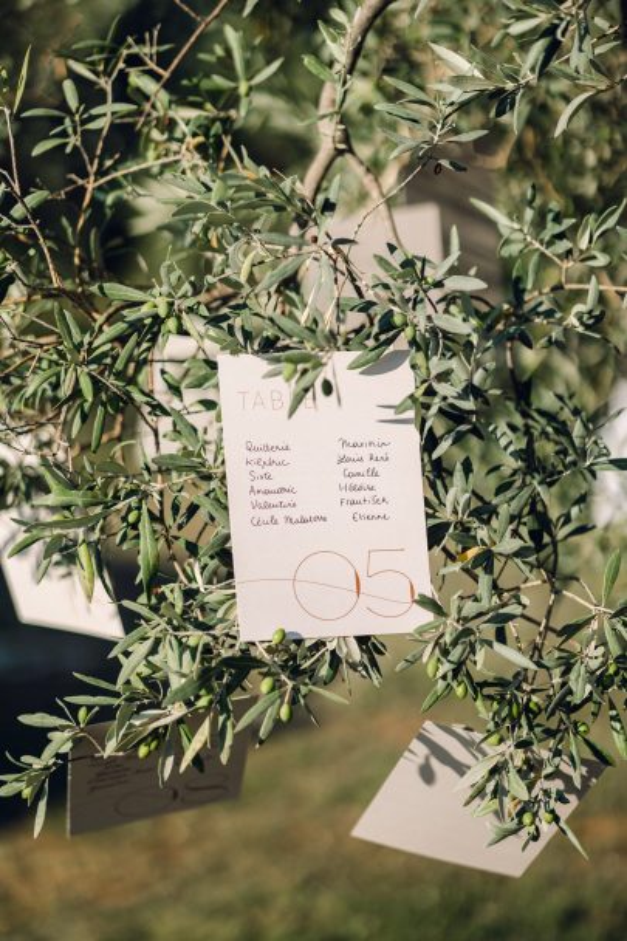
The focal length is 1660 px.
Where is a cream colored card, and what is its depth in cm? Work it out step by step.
Pixel: (324, 500)
Endpoints: (333, 355), (339, 636)
Size in pixels = sqrt((339 - 333)**2 + (636 - 355)**2) = 281 px
Actual size ~ 20.5 cm
Depth = focal length * actual size / size in pixels = 1660 * 20.5 / 281 = 121.1 cm
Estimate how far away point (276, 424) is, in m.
1.20
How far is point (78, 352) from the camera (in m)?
1.24
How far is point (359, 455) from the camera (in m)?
1.21
